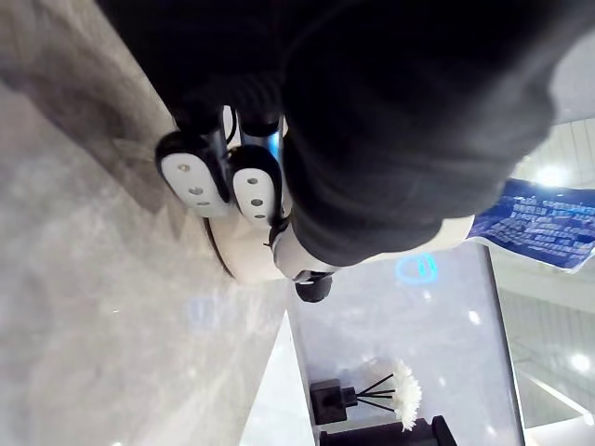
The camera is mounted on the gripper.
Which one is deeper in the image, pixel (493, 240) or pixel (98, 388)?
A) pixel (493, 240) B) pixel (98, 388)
A) pixel (493, 240)
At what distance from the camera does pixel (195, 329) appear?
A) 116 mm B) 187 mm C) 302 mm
A) 116 mm
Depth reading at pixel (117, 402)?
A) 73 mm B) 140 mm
A) 73 mm
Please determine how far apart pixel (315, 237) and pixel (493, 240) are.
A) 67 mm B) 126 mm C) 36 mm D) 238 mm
B) 126 mm
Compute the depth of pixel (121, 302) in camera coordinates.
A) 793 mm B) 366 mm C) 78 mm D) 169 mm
C) 78 mm
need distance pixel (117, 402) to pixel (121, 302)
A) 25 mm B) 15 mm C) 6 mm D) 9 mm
A) 25 mm
